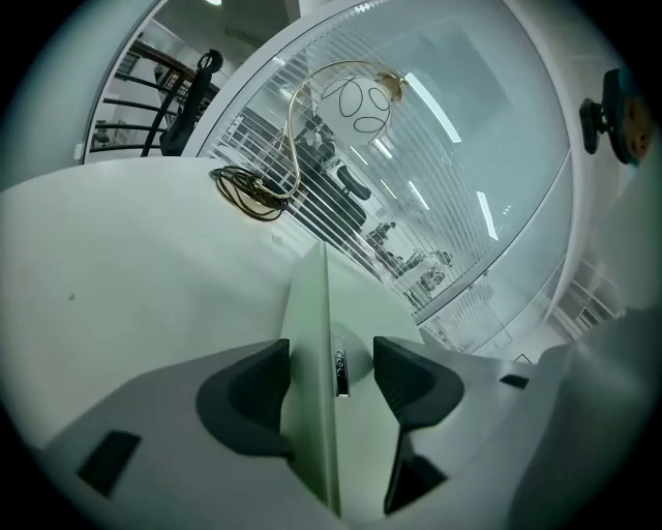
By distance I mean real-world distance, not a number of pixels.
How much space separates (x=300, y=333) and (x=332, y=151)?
40.7 cm

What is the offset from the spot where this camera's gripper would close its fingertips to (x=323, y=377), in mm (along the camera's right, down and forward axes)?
(-12, 1, -44)

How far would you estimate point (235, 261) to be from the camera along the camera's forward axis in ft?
0.523

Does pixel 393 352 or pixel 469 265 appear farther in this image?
pixel 469 265

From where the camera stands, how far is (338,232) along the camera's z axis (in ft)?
1.463

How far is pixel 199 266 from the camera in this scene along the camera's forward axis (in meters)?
0.119

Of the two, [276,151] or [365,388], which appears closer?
[365,388]

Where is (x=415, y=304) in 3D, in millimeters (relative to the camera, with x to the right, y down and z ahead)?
(377, 179, 641)

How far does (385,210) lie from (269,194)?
0.315 metres

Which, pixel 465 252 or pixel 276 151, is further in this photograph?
pixel 465 252

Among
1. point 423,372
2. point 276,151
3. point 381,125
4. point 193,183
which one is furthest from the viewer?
point 276,151

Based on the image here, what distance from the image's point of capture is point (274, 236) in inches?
10.23

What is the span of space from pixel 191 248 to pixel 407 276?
1.994 ft

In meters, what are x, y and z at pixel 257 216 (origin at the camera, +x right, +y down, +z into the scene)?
(-0.129, -0.084, 0.251)

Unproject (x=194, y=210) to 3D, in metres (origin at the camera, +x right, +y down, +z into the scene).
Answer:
(-0.168, -0.067, 0.152)

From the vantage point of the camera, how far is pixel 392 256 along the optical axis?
505 mm

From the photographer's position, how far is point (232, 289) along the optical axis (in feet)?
0.440

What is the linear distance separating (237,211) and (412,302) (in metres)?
0.697

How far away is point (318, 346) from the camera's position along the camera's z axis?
7.9 cm

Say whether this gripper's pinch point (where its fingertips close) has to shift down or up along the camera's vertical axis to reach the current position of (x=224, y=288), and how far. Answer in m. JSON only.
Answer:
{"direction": "up", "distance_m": 0.032}

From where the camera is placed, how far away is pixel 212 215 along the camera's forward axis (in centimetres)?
17.3

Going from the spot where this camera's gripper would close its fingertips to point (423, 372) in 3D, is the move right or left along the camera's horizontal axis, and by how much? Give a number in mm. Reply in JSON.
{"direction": "right", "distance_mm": 27}

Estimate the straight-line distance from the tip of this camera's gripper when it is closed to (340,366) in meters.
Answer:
0.037

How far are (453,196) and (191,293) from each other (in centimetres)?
64.2

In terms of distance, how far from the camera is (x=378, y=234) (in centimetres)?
46.2

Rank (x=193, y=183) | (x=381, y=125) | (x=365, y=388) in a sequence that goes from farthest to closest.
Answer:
(x=381, y=125) > (x=193, y=183) > (x=365, y=388)

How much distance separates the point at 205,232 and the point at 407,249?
530mm
